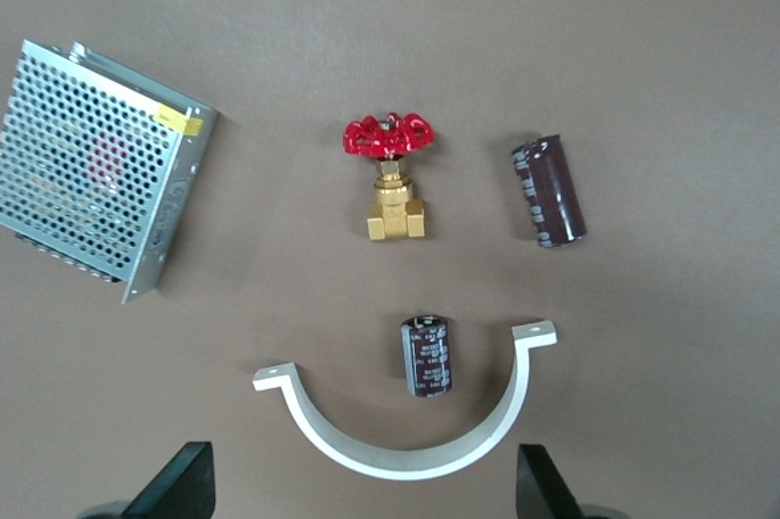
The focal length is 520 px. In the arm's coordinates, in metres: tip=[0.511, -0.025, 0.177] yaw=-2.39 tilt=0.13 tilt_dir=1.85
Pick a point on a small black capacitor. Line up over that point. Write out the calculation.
Small black capacitor: pixel (425, 353)
Where the gripper would land: (398, 313)
Error right in the image ≈ 0.018 m
Error up in the image ≈ -0.018 m
Image right, in the arm's axes = (cos(yaw), sin(yaw)) = (cos(-2.39), sin(-2.39)) = (-0.731, -0.683)
Image up, in the arm's axes = (-sin(yaw), cos(yaw)) = (0.683, -0.731)
Move = error right × image right + error up × image up = 0.018 × (-0.731, -0.683) + (-0.018) × (0.683, -0.731) = (-0.025, 0.001) m
Target = tip + move = (0.511, -0.025) + (-0.025, 0.001) = (0.486, -0.024) m
Length of the move = √((-0.025)² + 0.001²) = 0.025 m
Lined up to begin with (within 0.02 m)? 0.025 ≥ 0.02, so no
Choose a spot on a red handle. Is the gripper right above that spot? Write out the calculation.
Red handle: pixel (391, 138)
Where the gripper would land: (398, 313)
Error right in the image ≈ 0.000 m
Error up in the image ≈ 0.112 m
Image right, in the arm's axes = (cos(yaw), sin(yaw)) = (cos(-2.39), sin(-2.39)) = (-0.731, -0.683)
Image up, in the arm's axes = (-sin(yaw), cos(yaw)) = (0.683, -0.731)
Move = error right × image right + error up × image up = 0.000 × (-0.731, -0.683) + 0.112 × (0.683, -0.731) = (0.076, -0.082) m
Target = tip + move = (0.511, -0.025) + (0.076, -0.082) = (0.587, -0.107) m
Length of the move = √(0.076² + (-0.082)²) = 0.112 m
Lined up (within 0.02 m)? 0.112 ≥ 0.02, so no
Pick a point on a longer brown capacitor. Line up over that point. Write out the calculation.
Longer brown capacitor: pixel (550, 193)
Where the gripper would land: (398, 313)
Error right in the image ≈ 0.091 m
Error up in the image ≈ 0.079 m
Image right, in the arm's axes = (cos(yaw), sin(yaw)) = (cos(-2.39), sin(-2.39)) = (-0.731, -0.683)
Image up, in the arm's axes = (-sin(yaw), cos(yaw)) = (0.683, -0.731)
Move = error right × image right + error up × image up = 0.091 × (-0.731, -0.683) + 0.079 × (0.683, -0.731) = (-0.013, -0.120) m
Target = tip + move = (0.511, -0.025) + (-0.013, -0.120) = (0.498, -0.145) m
Length of the move = √((-0.013)² + (-0.120)²) = 0.121 m
Lined up to begin with (within 0.02 m)? 0.121 ≥ 0.02, so no
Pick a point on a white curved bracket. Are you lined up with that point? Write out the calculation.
White curved bracket: pixel (405, 462)
Where the gripper would land: (398, 313)
Error right in the image ≈ 0.004 m
Error up in the image ≈ -0.106 m
Image right, in the arm's axes = (cos(yaw), sin(yaw)) = (cos(-2.39), sin(-2.39)) = (-0.731, -0.683)
Image up, in the arm's axes = (-sin(yaw), cos(yaw)) = (0.683, -0.731)
Move = error right × image right + error up × image up = 0.004 × (-0.731, -0.683) + (-0.106) × (0.683, -0.731) = (-0.075, 0.075) m
Target = tip + move = (0.511, -0.025) + (-0.075, 0.075) = (0.436, 0.050) m
Length of the move = √((-0.075)² + 0.075²) = 0.106 m
Lined up (within 0.02 m)? 0.106 ≥ 0.02, so no
